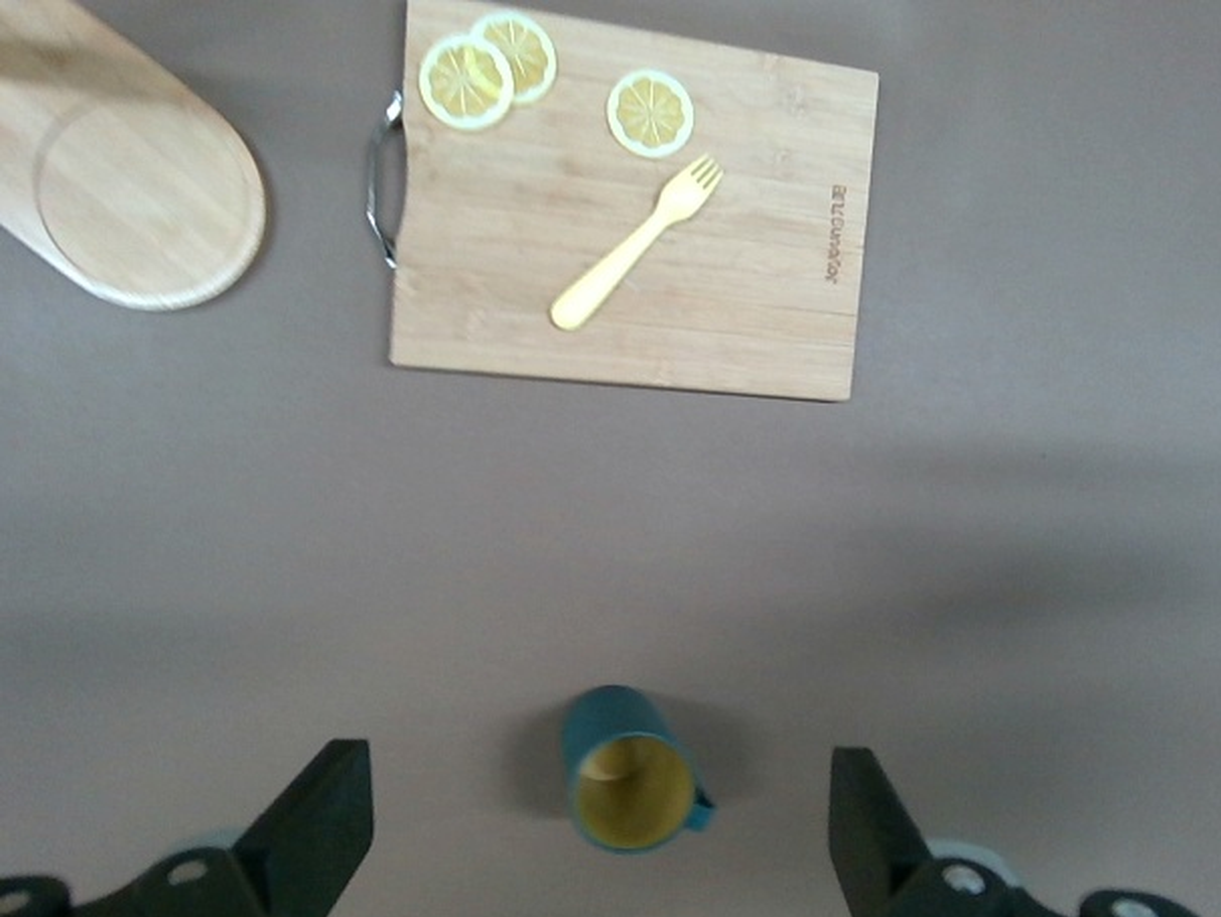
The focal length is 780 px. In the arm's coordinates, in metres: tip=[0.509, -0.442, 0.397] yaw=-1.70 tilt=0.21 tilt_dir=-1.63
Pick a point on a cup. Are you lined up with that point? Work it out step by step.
Cup: at (633, 784)
Where the gripper would land: (520, 541)
Error right in the picture ~ 0.075 m
Error up in the picture ~ -0.180 m
Picture right, in the arm's axes = (cos(yaw), sin(yaw)) = (cos(-1.70), sin(-1.70)) = (-0.129, -0.992)
Picture up, in the arm's axes = (-sin(yaw), cos(yaw)) = (0.992, -0.129)
Move = error right * picture right + error up * picture up = 0.075 * (-0.129, -0.992) + (-0.180) * (0.992, -0.129) = (-0.188, -0.051) m
Goal = tip + move = (0.509, -0.442) + (-0.188, -0.051) = (0.321, -0.493) m
Distance to move = sqrt((-0.188)**2 + (-0.051)**2) = 0.195 m
Lined up (within 0.02 m)? 0.195 >= 0.02, so no
